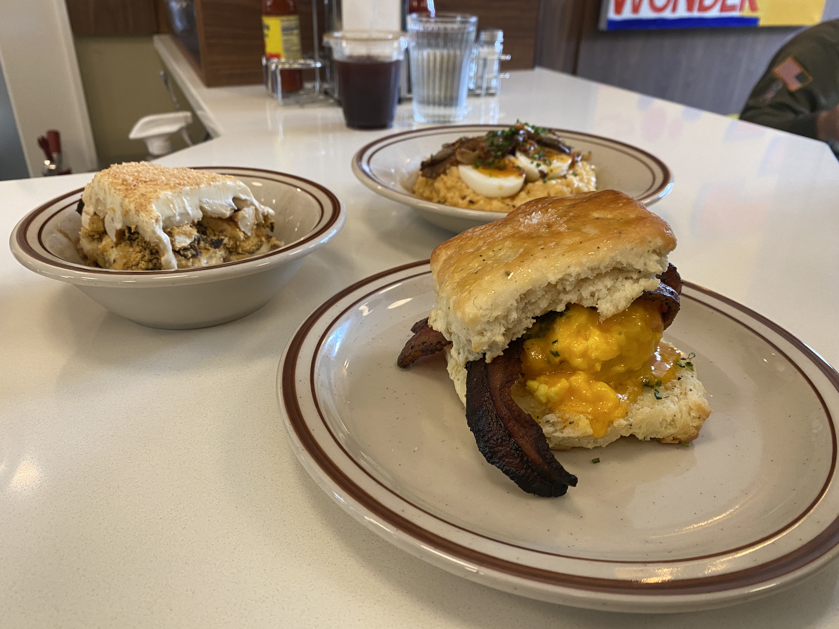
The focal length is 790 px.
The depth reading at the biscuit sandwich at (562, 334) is 12.7 in.
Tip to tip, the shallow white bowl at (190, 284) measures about 5.9 in.
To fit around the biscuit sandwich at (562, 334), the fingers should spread 4.4 in.
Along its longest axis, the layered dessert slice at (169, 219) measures 3.6 in.
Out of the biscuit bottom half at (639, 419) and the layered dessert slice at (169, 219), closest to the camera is the biscuit bottom half.
